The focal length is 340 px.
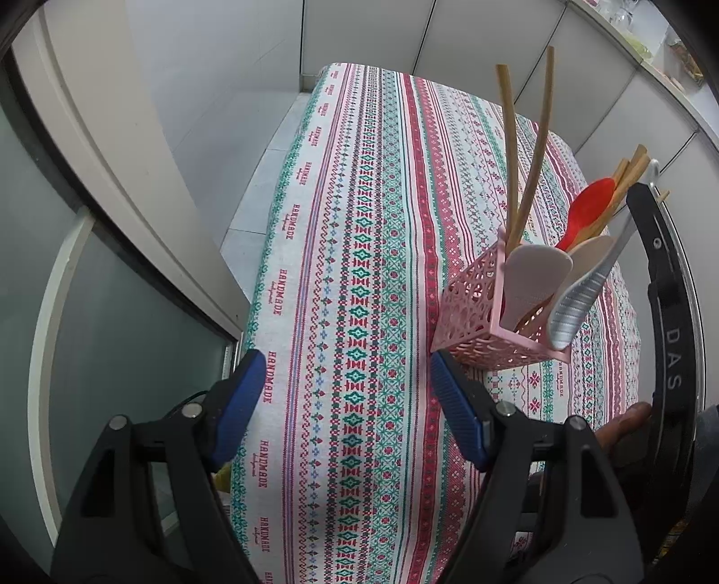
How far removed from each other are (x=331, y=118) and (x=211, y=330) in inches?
13.32

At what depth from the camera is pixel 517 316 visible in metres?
0.171

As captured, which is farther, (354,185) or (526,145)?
(526,145)

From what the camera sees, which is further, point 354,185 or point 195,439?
point 354,185

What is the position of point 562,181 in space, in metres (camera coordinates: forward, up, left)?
(0.384, 0.193, -0.407)

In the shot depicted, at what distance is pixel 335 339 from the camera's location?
0.224 m

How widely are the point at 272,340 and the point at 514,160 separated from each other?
0.213 meters

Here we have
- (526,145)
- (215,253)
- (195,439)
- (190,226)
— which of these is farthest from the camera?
(526,145)

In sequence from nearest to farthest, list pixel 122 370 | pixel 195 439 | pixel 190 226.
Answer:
pixel 195 439, pixel 122 370, pixel 190 226

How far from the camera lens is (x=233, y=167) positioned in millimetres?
540

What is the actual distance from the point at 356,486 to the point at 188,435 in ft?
0.584

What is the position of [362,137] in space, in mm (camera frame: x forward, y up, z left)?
(331, 192, -21)

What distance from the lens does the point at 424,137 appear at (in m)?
0.352

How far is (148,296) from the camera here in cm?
20.3

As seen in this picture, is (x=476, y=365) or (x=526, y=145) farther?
(x=526, y=145)

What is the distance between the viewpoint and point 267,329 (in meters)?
0.217

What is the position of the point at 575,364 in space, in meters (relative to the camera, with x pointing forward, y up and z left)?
(0.245, -0.099, -0.280)

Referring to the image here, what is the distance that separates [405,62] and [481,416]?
39.67 inches

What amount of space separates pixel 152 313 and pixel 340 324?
6.93 inches

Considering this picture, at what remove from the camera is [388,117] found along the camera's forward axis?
0.359 meters

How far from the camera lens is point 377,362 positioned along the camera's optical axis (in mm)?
222

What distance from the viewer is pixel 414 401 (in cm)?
21.2

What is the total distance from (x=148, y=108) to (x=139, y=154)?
33 millimetres
